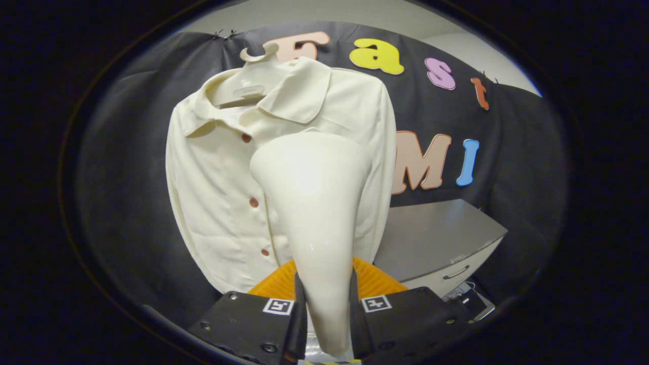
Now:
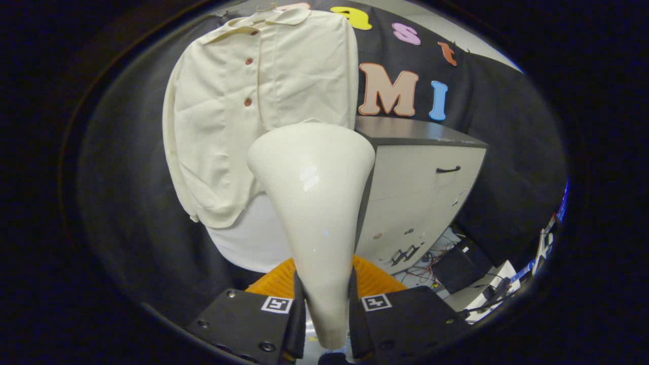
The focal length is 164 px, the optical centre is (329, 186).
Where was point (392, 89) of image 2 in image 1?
[421, 161]
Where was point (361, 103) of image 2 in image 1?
hidden
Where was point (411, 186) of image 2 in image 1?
hidden
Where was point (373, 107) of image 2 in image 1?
[399, 186]
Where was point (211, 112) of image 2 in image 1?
[231, 249]
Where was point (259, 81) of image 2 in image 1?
[273, 231]
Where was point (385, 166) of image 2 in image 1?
hidden
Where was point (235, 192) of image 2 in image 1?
hidden
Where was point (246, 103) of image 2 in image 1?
[265, 251]
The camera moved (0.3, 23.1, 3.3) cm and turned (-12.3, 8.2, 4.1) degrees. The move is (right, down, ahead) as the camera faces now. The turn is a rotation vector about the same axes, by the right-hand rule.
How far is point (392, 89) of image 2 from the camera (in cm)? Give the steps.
In image 1: (421, 161)
Lens distortion: too large to triangulate
Depth by eye ≈ 57.0 cm
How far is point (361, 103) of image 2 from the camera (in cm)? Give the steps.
In image 1: hidden, so can't triangulate
Depth by eye ≈ 59.5 cm
